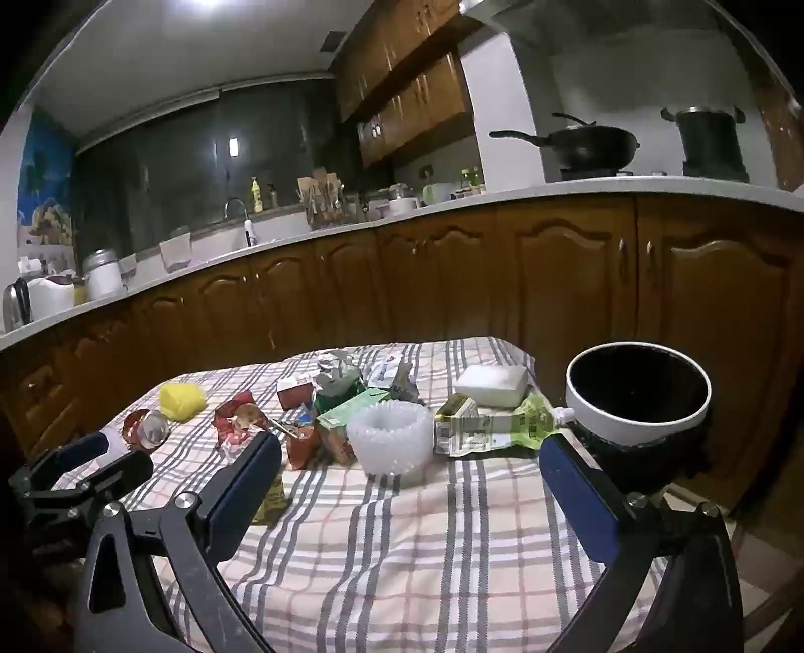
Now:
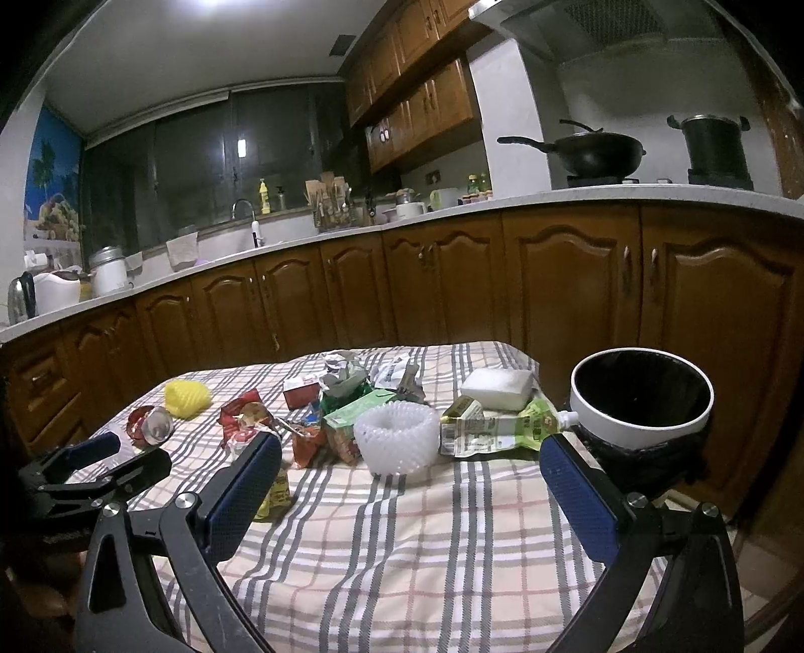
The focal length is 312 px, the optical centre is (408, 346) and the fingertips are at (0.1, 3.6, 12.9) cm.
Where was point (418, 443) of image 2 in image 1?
[412, 443]
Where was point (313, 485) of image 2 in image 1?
[308, 487]
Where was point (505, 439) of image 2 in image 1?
[500, 437]
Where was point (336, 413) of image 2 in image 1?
[329, 413]
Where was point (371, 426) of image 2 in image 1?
[364, 427]
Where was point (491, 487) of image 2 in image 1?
[486, 486]
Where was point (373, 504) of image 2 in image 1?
[368, 505]
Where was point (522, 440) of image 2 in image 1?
[518, 438]
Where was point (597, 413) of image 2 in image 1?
[593, 409]
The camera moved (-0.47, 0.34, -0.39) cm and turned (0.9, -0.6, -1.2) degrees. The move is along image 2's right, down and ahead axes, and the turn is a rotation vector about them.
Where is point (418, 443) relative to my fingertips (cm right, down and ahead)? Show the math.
In image 1: (412, 443)
Lens distortion: small
Without the rotation = (412, 443) rotated by (-0.9, 0.6, 1.2) degrees = (413, 449)
Shift in y = 449 - 443 = 6 px, too small to triangulate
Depth ≈ 26.1 cm
Right of the camera ≈ 0.9 cm
Down from the camera ≈ 8.4 cm
From the fingertips = (right, down, depth) - fingertips = (0.9, 8.4, 26.1) - (0.1, 3.6, 12.9) = (0.8, 4.8, 13.2) cm
Between the fingers? no
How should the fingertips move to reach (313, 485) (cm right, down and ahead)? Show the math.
In image 1: (308, 487)
Lens distortion: too large to triangulate
Depth ≈ 27.5 cm
Right of the camera ≈ -9.3 cm
Down from the camera ≈ 13.7 cm
From the fingertips = (right, down, depth) - fingertips = (-9.3, 13.7, 27.5) - (0.1, 3.6, 12.9) = (-9.4, 10.1, 14.6) cm
Between the fingers? no
